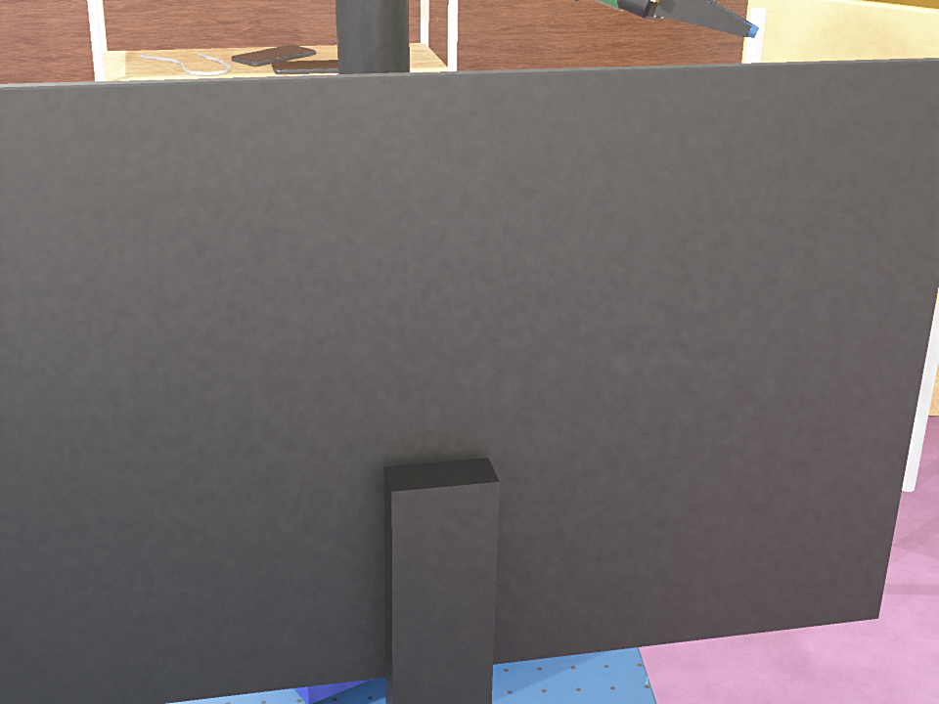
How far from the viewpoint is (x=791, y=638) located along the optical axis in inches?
79.85

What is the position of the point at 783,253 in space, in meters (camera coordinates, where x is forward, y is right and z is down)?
(0.686, 0.161, -0.050)

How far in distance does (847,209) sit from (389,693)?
13.92 inches

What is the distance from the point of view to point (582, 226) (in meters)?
0.655

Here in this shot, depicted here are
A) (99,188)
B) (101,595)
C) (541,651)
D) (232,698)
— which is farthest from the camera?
(232,698)

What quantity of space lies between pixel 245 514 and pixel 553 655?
202 millimetres

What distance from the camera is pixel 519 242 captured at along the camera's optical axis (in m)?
0.652

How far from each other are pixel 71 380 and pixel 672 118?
1.023ft

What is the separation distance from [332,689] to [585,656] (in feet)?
0.626

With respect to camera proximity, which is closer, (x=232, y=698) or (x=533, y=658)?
(x=533, y=658)

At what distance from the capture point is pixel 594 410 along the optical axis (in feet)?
2.299

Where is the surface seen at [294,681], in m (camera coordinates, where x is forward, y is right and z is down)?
(0.733, -0.096, 0.180)

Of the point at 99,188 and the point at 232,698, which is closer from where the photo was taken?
the point at 99,188

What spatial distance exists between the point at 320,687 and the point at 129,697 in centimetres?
24.2

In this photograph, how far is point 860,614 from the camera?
0.800 m

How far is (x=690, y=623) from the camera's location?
775 millimetres

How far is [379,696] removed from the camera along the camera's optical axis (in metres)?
0.950

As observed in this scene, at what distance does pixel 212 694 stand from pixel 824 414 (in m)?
0.366

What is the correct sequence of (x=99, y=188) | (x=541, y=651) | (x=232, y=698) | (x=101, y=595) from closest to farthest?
(x=99, y=188) < (x=101, y=595) < (x=541, y=651) < (x=232, y=698)

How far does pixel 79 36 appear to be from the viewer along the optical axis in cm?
343.6

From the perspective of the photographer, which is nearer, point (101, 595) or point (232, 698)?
point (101, 595)

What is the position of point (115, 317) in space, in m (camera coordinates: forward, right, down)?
(0.624, -0.165, -0.016)

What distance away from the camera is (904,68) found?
65.6cm
